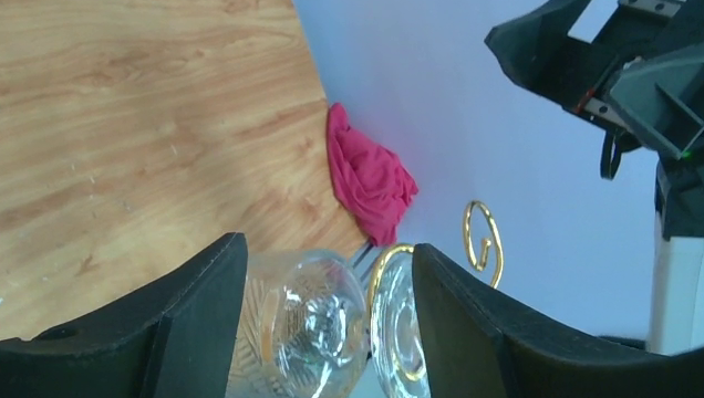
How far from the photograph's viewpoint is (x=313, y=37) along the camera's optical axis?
0.859m

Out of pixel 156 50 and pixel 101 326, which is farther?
pixel 156 50

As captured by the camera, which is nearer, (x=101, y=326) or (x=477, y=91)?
(x=101, y=326)

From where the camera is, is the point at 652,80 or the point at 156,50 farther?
the point at 156,50

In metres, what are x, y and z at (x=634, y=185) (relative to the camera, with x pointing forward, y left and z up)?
(0.741, -0.429, 0.021)

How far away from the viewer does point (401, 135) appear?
2.835ft

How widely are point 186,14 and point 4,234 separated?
0.334 meters

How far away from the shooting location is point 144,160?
1.576 ft

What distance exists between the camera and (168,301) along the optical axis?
3.46 inches

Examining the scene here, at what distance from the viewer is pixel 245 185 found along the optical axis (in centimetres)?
60.7

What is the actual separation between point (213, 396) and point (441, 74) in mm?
753

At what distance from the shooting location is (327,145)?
31.33 inches

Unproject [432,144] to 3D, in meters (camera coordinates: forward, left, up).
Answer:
(0.847, -0.140, 0.097)

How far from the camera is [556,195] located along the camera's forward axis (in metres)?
0.796

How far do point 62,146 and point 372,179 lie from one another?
0.491m

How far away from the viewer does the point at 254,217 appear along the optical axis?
0.612 metres

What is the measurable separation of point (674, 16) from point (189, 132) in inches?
18.11
